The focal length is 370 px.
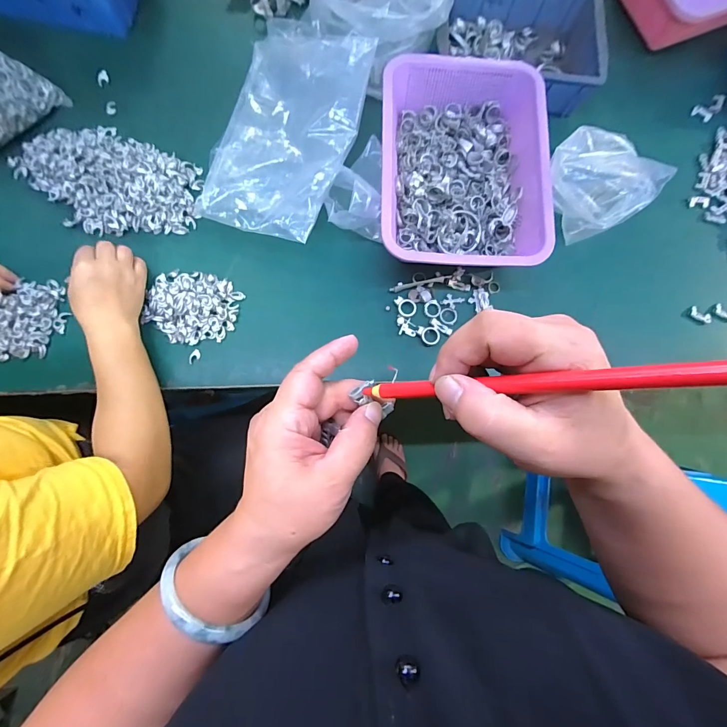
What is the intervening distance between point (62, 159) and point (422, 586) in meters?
0.688

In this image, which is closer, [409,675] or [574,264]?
[409,675]

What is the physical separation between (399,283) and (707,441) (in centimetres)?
142.8

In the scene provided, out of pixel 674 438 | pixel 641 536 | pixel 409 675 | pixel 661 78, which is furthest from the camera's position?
pixel 674 438

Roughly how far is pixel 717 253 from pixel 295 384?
703mm

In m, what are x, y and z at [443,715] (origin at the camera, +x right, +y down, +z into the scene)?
(0.032, 0.141, 0.146)

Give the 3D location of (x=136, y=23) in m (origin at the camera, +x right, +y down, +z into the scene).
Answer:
(-0.356, -0.532, 0.573)

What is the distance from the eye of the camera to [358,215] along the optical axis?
0.477m

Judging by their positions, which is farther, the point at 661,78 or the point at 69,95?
the point at 661,78

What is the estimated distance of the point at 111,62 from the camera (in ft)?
1.847

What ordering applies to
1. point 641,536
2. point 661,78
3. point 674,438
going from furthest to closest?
point 674,438
point 661,78
point 641,536

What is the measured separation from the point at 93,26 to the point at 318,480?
78.2 cm

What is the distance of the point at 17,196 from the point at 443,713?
2.455 ft

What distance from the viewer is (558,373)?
156mm

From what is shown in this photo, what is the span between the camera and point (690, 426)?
49.78 inches

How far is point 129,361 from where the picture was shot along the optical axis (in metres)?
0.440

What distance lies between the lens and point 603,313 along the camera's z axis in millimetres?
550

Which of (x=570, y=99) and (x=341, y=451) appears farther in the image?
(x=570, y=99)

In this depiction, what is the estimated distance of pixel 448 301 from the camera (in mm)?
528

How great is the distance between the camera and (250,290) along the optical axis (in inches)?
20.52

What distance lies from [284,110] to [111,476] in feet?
1.726

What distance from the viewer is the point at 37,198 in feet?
1.701

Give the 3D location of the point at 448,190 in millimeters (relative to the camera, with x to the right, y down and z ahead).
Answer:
(121, -248, 526)
